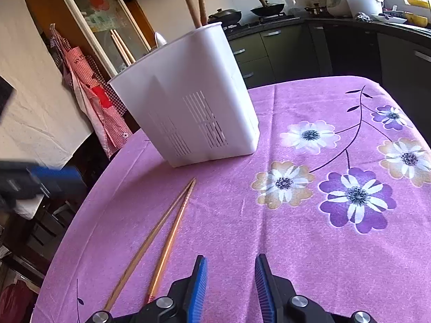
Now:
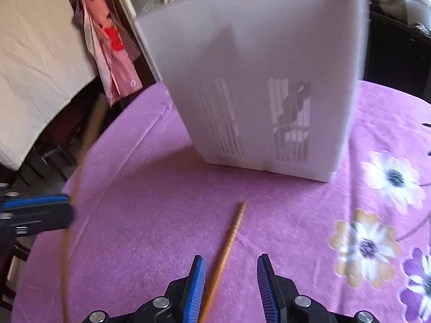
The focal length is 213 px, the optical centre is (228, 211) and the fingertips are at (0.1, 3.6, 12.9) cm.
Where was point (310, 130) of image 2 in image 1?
[217, 119]
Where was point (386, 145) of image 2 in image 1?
[305, 117]
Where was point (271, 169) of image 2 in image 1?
[212, 157]
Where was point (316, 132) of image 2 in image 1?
[221, 119]
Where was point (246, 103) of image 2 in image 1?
[178, 116]
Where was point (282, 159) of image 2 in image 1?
[213, 146]
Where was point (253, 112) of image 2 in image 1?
[184, 120]
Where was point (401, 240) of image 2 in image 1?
[315, 171]
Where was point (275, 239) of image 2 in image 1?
[214, 196]
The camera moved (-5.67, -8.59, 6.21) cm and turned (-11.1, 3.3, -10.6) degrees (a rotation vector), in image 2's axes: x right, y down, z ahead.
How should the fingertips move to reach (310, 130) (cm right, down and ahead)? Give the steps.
Same point in image 1: (217, 119)
Lens distortion: too large to triangulate
Depth ≈ 13.1 cm
Right of the camera ≈ 5.7 cm
Down from the camera ≈ -5.5 cm
Offset = (right, down, depth) - fingertips = (5.7, -5.5, 13.1) - (0.1, 3.6, 12.9) = (5.6, -9.1, 0.2) cm
Between the fingers? no
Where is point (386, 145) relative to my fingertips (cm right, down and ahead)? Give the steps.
Same point in image 1: (305, 117)
Lens distortion: too large to triangulate
Depth ≈ 18.0 cm
Right of the camera ≈ 17.6 cm
Down from the camera ≈ -7.3 cm
Offset = (right, down, depth) - fingertips = (17.6, -7.3, 18.0) - (0.1, 3.6, 12.9) = (17.5, -10.9, 5.1) cm
Between the fingers? no
